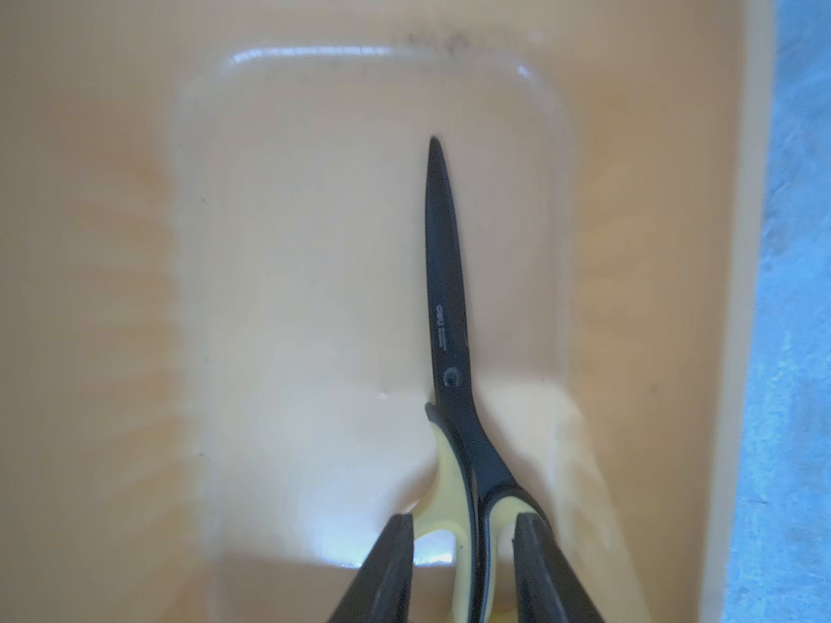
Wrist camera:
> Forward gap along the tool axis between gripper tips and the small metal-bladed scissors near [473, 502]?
Around 2.6 centimeters.
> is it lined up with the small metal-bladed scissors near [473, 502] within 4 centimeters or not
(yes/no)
Yes.
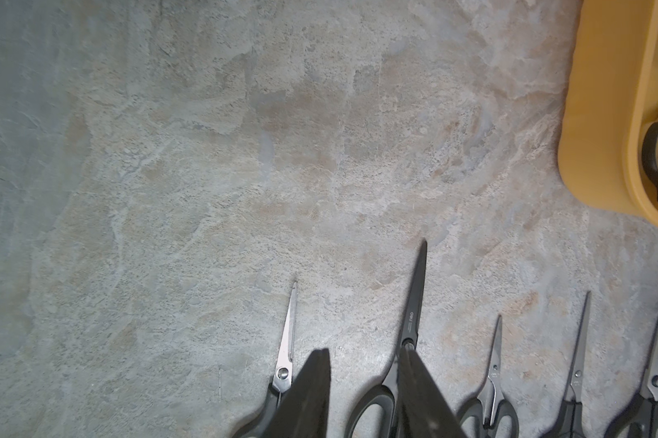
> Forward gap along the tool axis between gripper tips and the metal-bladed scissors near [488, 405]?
Around 6.8 centimeters.
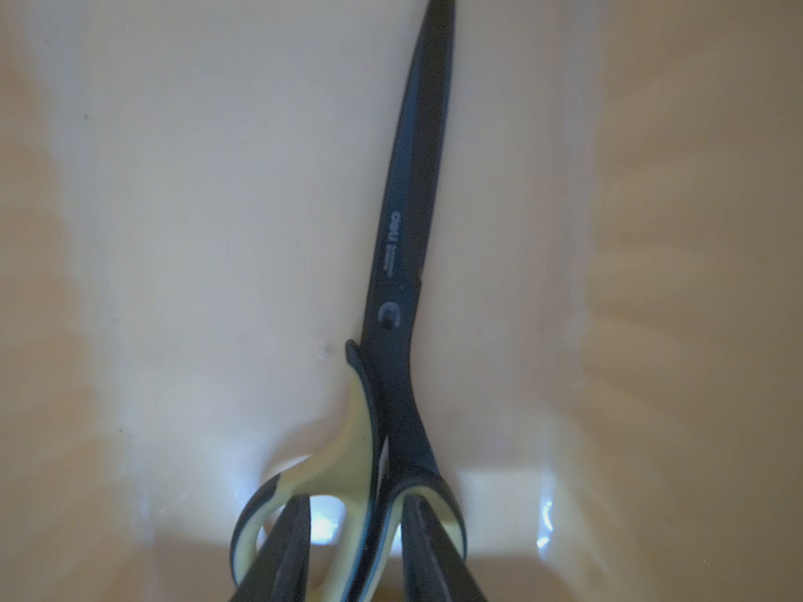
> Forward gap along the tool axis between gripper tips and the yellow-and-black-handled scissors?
Around 0.6 centimeters.
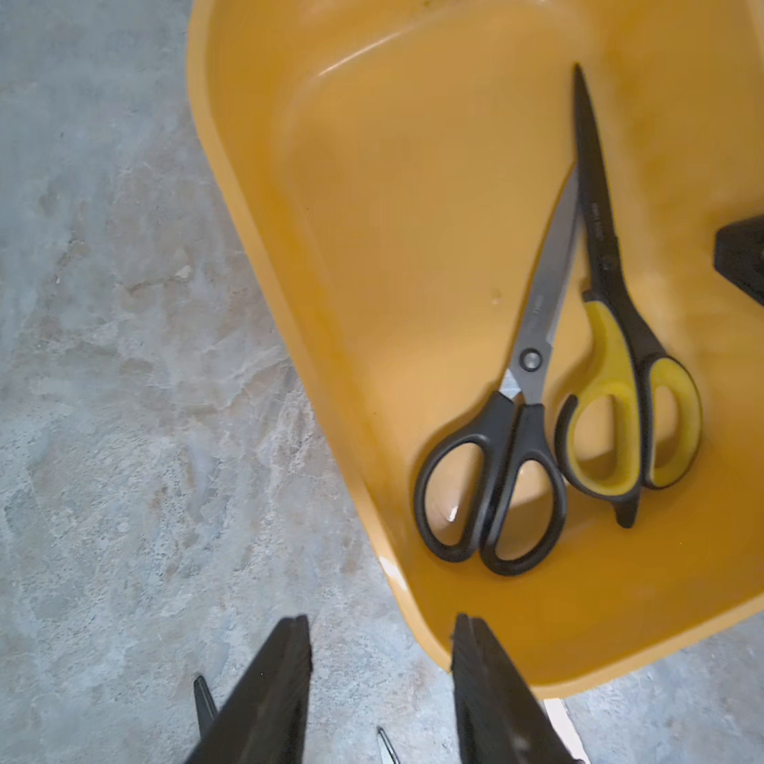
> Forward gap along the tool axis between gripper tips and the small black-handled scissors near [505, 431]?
Around 10.7 centimeters.
